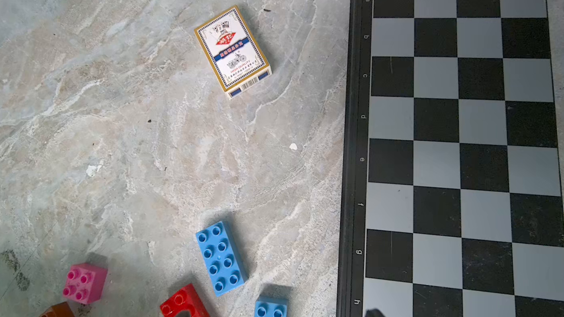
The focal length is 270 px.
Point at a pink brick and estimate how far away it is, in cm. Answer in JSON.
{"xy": [85, 281], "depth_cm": 28.8}
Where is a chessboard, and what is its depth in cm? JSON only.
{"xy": [452, 249], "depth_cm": 23.2}
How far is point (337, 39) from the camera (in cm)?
31.3
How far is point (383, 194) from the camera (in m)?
0.245
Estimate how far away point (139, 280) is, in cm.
30.0
